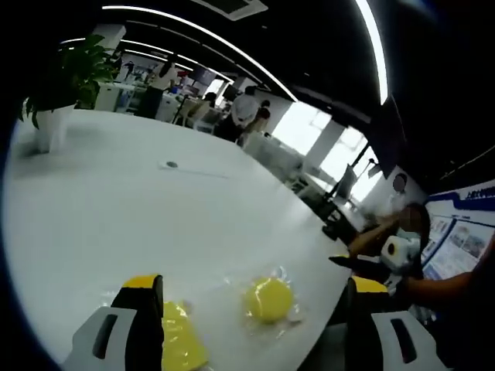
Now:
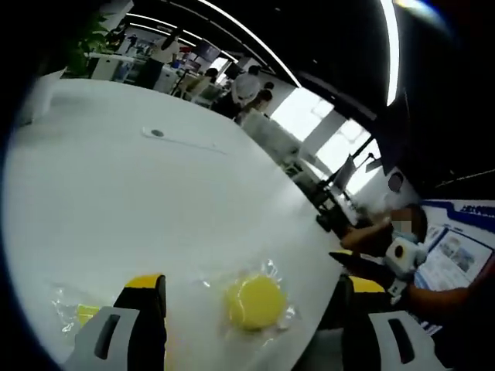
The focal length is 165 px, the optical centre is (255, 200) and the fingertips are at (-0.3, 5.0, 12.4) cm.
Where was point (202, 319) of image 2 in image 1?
[225, 317]
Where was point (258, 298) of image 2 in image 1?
[271, 295]
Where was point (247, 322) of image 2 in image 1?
[264, 316]
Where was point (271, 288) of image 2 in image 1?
[283, 288]
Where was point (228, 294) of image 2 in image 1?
[246, 296]
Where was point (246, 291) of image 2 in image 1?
[262, 290]
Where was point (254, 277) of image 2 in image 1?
[267, 280]
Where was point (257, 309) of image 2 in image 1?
[271, 303]
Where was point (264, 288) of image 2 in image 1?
[275, 287]
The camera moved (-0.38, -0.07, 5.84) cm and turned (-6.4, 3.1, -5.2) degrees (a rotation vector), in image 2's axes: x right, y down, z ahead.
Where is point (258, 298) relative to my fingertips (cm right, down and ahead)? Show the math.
Same point in image 1: (271, 295)
Lens distortion: too large to triangulate
Estimated depth ≈ 18.1 cm
Right of the camera ≈ 0.4 cm
Down from the camera ≈ 12.5 cm
From the fingertips = (right, down, depth) - fingertips = (0.4, 12.5, 18.1) - (-0.3, 5.0, 12.4) = (0.7, 7.5, 5.7) cm
Would the fingertips close on that exact spot? no
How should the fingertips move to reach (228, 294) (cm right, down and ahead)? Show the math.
Same point in image 1: (246, 296)
Lens distortion: significant, but it mostly cancels in the depth
With the camera's turn undone = (246, 296) rotated by (6.4, -3.1, 5.2) degrees = (230, 272)
Disparity in y = 272 - 294 = -22 px
Pixels from centre = 272 - 200 = 72 px
Depth = (focal length * move down - pixels from centre * move ahead) / disparity = (165 * (-0.07) - 72 * 5.84) / (-22) = (-11.55 - 420.48) / (-22) = -432.03 / (-22) = 19.6 cm
Right of the camera ≈ -3.7 cm
Down from the camera ≈ 12.9 cm
From the fingertips = (right, down, depth) - fingertips = (-3.7, 12.9, 19.6) - (-0.3, 5.0, 12.4) = (-3.4, 7.9, 7.2) cm
Would the fingertips close on that exact spot? no
